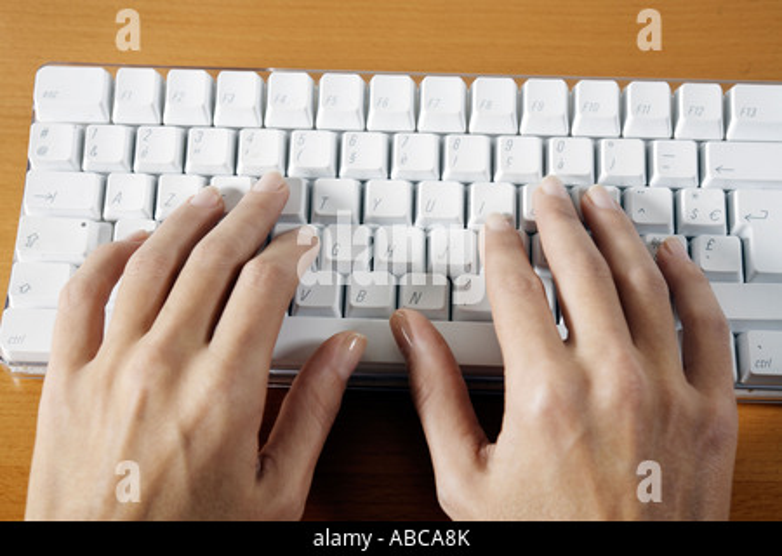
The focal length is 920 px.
[INFO] the computer keyboard key seen at [58, 238] long side (m): 0.033
